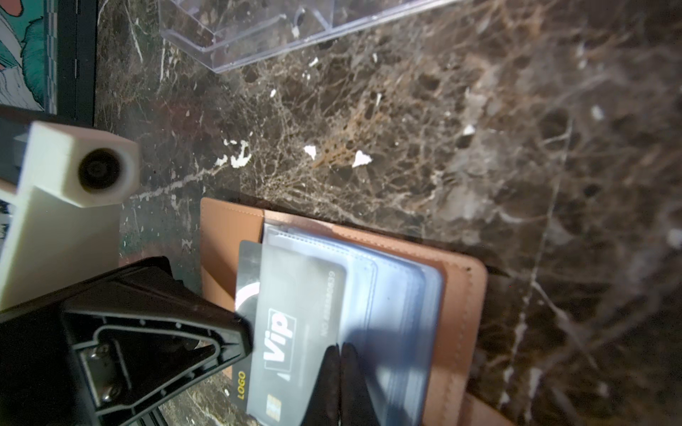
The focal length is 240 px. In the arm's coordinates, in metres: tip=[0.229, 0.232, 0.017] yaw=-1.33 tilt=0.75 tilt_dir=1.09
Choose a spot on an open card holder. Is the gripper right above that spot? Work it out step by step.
Open card holder: pixel (461, 305)
Going straight down, the gripper lands at: (352, 345)
Offset right in the picture ≈ 0.042 m
Offset up in the picture ≈ 0.026 m
Picture right, in the arm's axes = (cos(yaw), sin(yaw)) = (cos(-1.33), sin(-1.33)) = (0.238, -0.971)
Picture up, in the arm's axes = (-sin(yaw), cos(yaw)) = (0.971, 0.238)
Move = offset right · picture right + offset up · picture up = 0.042 · (0.238, -0.971) + 0.026 · (0.971, 0.238) = (0.035, -0.035) m
New position = tip + move = (0.229, 0.232) + (0.035, -0.035) = (0.264, 0.197) m
Length of the move = √(0.035² + (-0.035)²) = 0.049 m
Lined up (within 0.02 m)? 0.049 ≥ 0.02, so no
